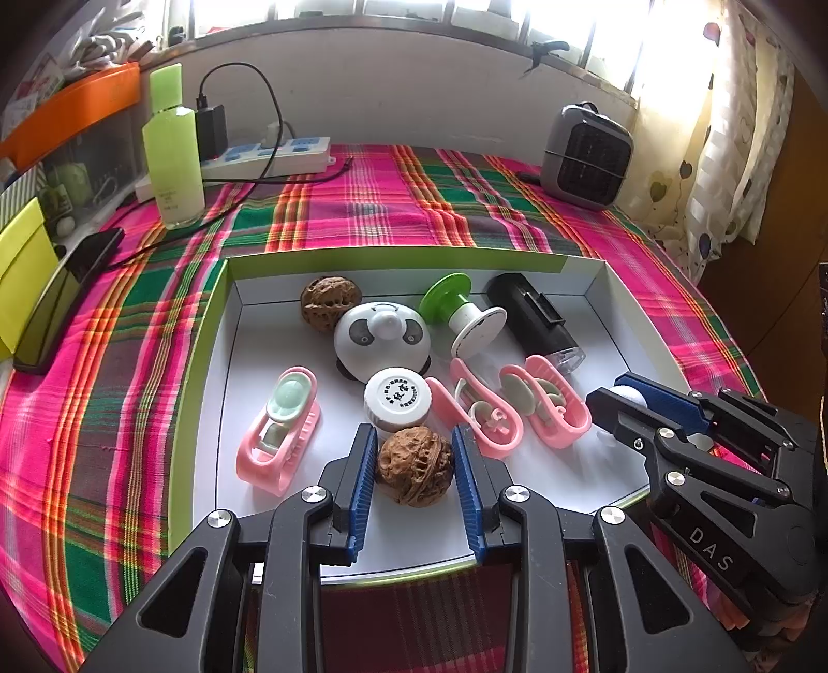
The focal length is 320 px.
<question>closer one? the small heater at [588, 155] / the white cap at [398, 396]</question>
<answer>white cap</answer>
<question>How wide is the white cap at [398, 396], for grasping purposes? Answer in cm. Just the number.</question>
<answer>2.7</answer>
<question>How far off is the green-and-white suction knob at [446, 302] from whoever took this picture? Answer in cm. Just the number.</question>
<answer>15.1</answer>
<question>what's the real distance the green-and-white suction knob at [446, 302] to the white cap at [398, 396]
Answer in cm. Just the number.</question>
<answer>5.4</answer>
